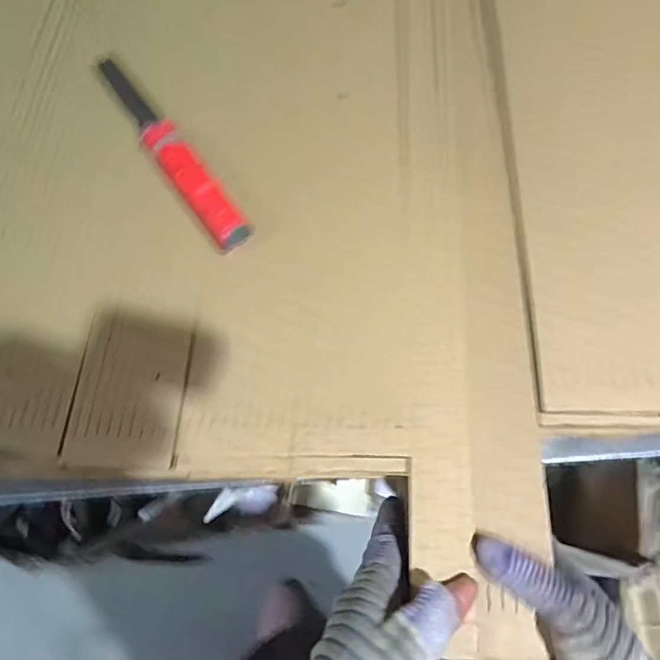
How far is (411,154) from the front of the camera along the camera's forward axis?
0.405 meters

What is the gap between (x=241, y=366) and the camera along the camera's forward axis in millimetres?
339

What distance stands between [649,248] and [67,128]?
1.711 feet

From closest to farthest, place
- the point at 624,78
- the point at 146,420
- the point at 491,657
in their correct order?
1. the point at 491,657
2. the point at 146,420
3. the point at 624,78

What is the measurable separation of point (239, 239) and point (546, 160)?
0.884ft

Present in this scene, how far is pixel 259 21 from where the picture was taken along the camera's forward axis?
1.586 ft

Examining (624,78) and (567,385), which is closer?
(567,385)

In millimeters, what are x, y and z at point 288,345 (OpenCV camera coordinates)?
(-30, 11, 339)

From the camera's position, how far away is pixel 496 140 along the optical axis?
1.338ft

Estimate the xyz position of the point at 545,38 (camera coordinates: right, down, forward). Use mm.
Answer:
(206, -279, 453)

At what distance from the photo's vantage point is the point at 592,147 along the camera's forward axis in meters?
0.411

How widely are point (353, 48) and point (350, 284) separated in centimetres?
26.2

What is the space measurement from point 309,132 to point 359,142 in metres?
0.047

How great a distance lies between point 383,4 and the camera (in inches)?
18.68

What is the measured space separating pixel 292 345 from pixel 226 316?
5.5cm

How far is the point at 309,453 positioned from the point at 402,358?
0.305 ft

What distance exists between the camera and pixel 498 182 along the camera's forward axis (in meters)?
0.393

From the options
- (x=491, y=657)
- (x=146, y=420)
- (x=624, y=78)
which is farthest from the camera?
(x=624, y=78)

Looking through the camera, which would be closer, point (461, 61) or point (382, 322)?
point (382, 322)

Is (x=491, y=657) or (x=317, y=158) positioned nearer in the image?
(x=491, y=657)

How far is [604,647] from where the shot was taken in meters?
0.256

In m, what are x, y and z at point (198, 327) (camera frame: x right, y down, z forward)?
(-0.097, -0.002, 0.349)

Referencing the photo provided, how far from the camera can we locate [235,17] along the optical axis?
19.16 inches
